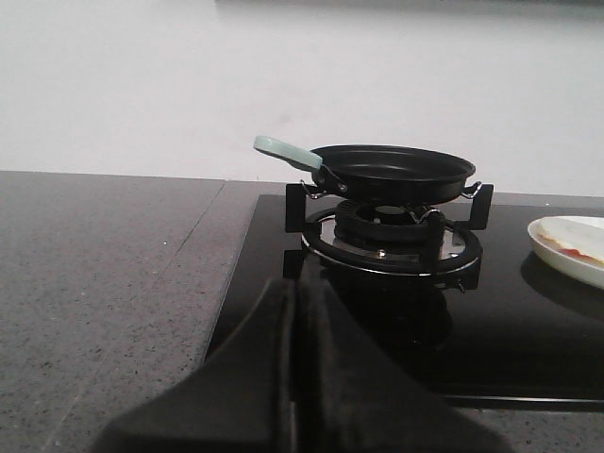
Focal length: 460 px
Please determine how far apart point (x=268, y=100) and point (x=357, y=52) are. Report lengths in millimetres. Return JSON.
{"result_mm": 149}
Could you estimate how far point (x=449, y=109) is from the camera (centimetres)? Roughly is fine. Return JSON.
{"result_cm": 71}
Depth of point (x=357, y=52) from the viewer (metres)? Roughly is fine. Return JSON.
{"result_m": 0.68}
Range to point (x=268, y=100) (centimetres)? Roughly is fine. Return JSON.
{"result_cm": 71}
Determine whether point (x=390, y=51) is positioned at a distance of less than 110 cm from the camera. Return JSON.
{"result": true}
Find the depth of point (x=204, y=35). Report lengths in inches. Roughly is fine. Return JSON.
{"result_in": 27}
